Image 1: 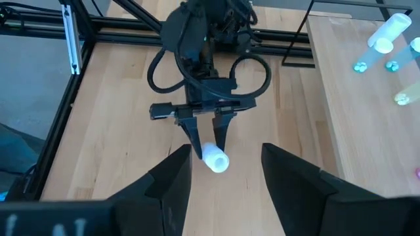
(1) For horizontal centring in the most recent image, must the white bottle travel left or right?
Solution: left
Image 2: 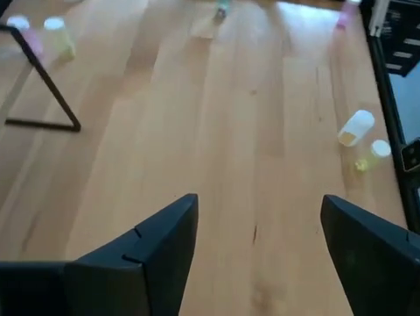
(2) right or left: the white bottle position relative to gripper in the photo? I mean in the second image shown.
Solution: right
